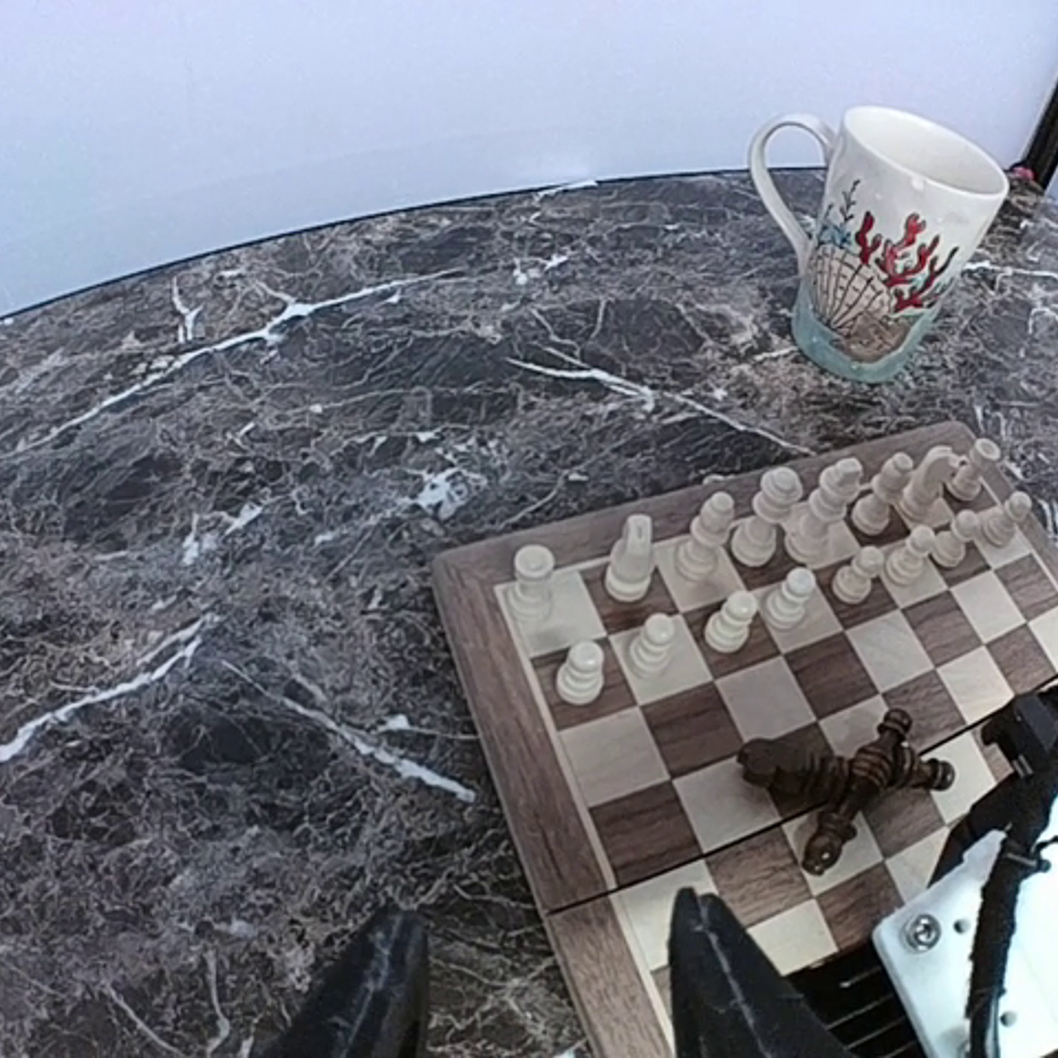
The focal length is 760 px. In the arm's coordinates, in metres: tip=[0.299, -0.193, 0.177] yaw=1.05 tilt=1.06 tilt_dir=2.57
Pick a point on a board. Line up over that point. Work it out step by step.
Board: pixel (631, 805)
Where the gripper would land: (508, 983)
Offset right in the picture ≈ 0.041 m
Offset up in the picture ≈ 0.058 m
Picture right, in the arm's axes = (cos(yaw), sin(yaw)) = (cos(1.05), sin(1.05)) = (0.498, 0.867)
Picture up, in the arm's axes = (-sin(yaw), cos(yaw)) = (-0.867, 0.498)
Move = offset right × picture right + offset up × picture up = 0.041 × (0.498, 0.867) + 0.058 × (-0.867, 0.498) = (-0.030, 0.064) m
New position = tip + move = (0.299, -0.193) + (-0.030, 0.064) = (0.269, -0.129) m
Length of the move = √((-0.030)² + 0.064²) = 0.071 m
Lined up before moving (within 0.02 m)? 0.071 ≥ 0.02, so no
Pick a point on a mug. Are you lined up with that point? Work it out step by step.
Mug: pixel (915, 192)
Where the gripper would land: (508, 983)
Offset right in the picture ≈ 0.180 m
Offset up in the picture ≈ 0.290 m
Picture right, in the arm's axes = (cos(yaw), sin(yaw)) = (cos(1.05), sin(1.05)) = (0.498, 0.867)
Picture up, in the arm's axes = (-sin(yaw), cos(yaw)) = (-0.867, 0.498)
Move = offset right × picture right + offset up × picture up = 0.180 × (0.498, 0.867) + 0.290 × (-0.867, 0.498) = (-0.162, 0.300) m
New position = tip + move = (0.299, -0.193) + (-0.162, 0.300) = (0.137, 0.107) m
Length of the move = √((-0.162)² + 0.300²) = 0.341 m
Lined up (within 0.02 m)? 0.341 ≥ 0.02, so no
